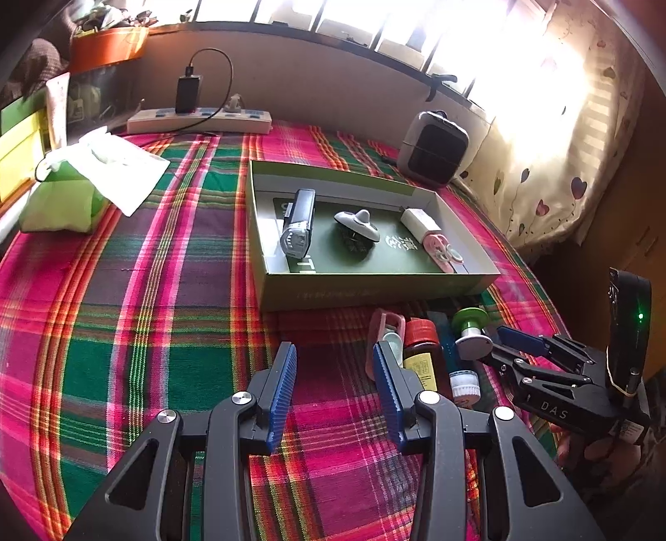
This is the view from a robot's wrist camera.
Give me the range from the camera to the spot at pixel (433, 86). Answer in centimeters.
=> That's 45.4 cm.
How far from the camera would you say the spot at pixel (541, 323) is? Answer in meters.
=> About 0.272 m from the camera.
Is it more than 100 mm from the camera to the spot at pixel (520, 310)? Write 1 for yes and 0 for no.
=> 1
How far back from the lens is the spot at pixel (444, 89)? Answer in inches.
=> Maybe 18.2 in.
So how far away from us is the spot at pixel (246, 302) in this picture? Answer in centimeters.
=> That's 15.9 cm.
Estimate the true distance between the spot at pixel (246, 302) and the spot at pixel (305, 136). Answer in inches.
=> About 14.9 in.
